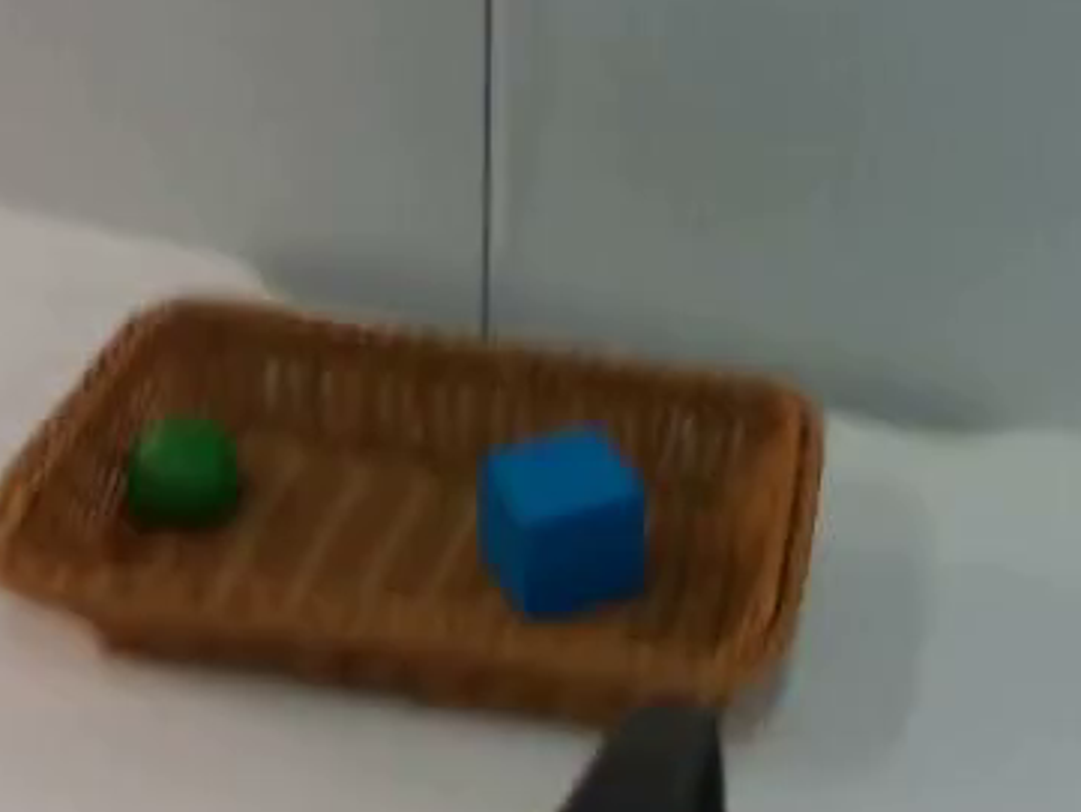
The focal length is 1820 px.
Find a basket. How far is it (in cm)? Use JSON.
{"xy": [396, 441], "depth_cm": 79.2}
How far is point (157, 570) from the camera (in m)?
0.71
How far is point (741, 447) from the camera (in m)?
0.78
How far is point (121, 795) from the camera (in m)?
0.63
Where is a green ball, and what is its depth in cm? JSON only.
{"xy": [184, 468], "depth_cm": 71.5}
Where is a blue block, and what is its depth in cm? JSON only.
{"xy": [561, 501], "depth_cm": 68.3}
